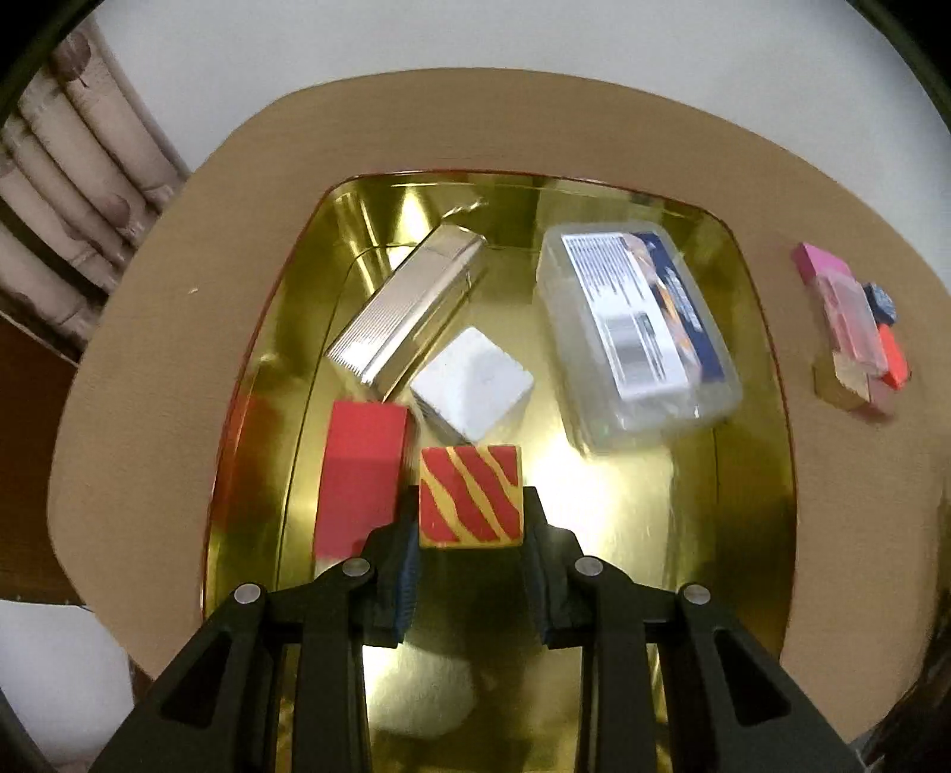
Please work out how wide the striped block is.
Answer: 3 cm
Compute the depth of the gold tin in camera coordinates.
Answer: 11 cm
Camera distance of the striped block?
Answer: 10 cm
